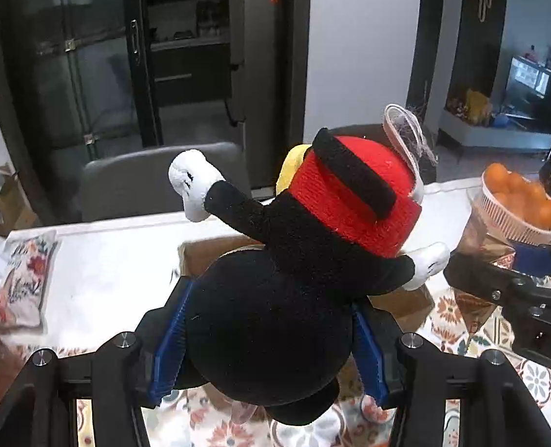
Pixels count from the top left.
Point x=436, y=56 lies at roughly 2.27 m from the camera.
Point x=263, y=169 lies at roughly 1.83 m from the camera.
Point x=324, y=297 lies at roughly 0.09 m from the camera.
